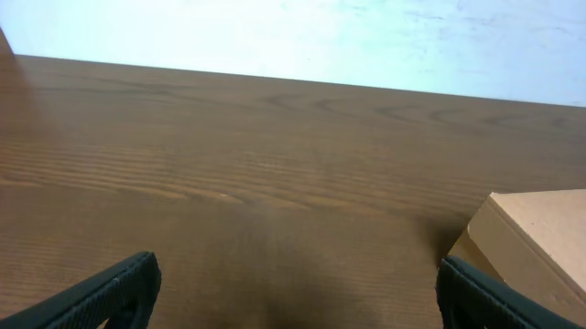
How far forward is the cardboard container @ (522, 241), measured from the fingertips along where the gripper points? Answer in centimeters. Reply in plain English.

The forward distance from the fingertips along the gripper's pointing direction to the cardboard container @ (522, 241) is 7.6 centimeters.

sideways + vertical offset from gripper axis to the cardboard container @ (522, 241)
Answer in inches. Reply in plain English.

In the gripper's own frame, pointing the fingers straight at the cardboard container @ (522, 241) calls for a shift of 5.7 inches right and 2.1 inches down.

